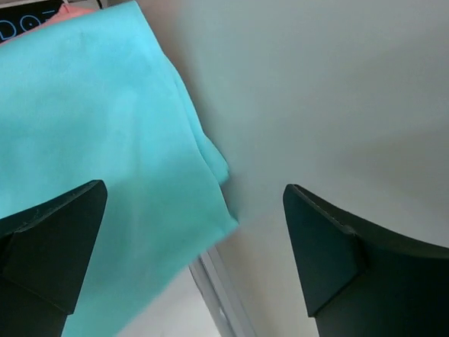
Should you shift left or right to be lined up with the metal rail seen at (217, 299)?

Right

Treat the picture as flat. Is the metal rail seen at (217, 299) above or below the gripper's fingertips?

Below

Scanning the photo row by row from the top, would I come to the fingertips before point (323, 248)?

Yes

